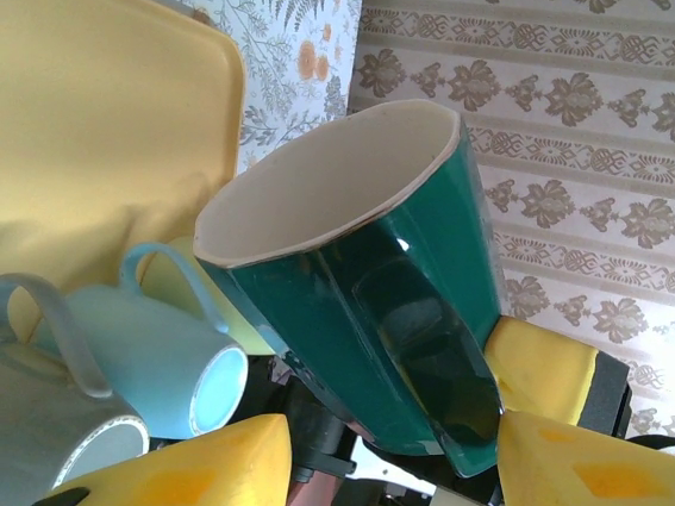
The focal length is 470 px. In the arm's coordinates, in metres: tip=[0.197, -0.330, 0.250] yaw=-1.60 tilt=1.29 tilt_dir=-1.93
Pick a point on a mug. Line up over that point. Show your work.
Mug: at (357, 251)
Where the gripper would land: (393, 433)
Gap right in the image ≈ 0.030 m (measured in the arm's xy plane; from this camera angle, the point appears left of the landing spot)
Gap up in the image ≈ 0.019 m
Image right, in the arm's axes = (cos(yaw), sin(yaw)) = (cos(-1.60), sin(-1.60)) = (-0.029, -1.000)
Image up, in the arm's axes = (-sin(yaw), cos(yaw)) = (1.000, -0.029)
Move = gap right · image right + gap up · image up = 0.030 · (-0.029, -1.000) + 0.019 · (1.000, -0.029) = (0.018, -0.031) m
New position = tip + move = (0.197, -0.330) + (0.018, -0.031) = (0.215, -0.361) m
Distance to move = √(0.018² + (-0.031)²) = 0.036 m
Lined up before the move (within 0.02 m)? 0.036 ≥ 0.02, so no
